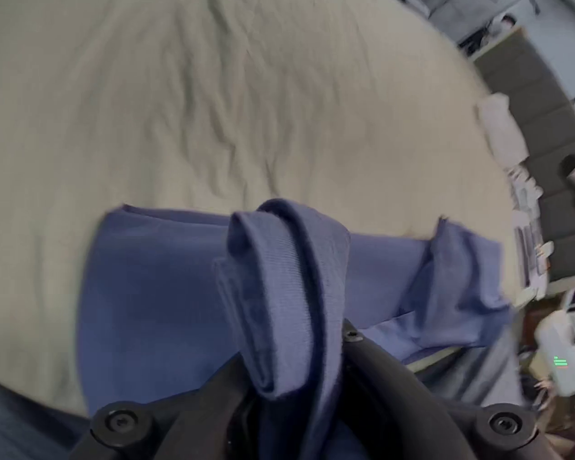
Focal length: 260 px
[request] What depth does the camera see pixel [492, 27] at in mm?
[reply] approx. 1736 millimetres
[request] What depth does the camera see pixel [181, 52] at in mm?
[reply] approx. 195 millimetres
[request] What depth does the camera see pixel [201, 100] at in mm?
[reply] approx. 194 millimetres
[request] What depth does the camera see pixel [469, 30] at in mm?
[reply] approx. 1652 millimetres
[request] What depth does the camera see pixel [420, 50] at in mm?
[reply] approx. 507 millimetres
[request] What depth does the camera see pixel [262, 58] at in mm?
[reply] approx. 239 millimetres
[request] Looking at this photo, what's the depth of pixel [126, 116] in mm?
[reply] approx. 161 millimetres
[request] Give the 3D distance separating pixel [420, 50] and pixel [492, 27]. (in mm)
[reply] approx. 3116 millimetres
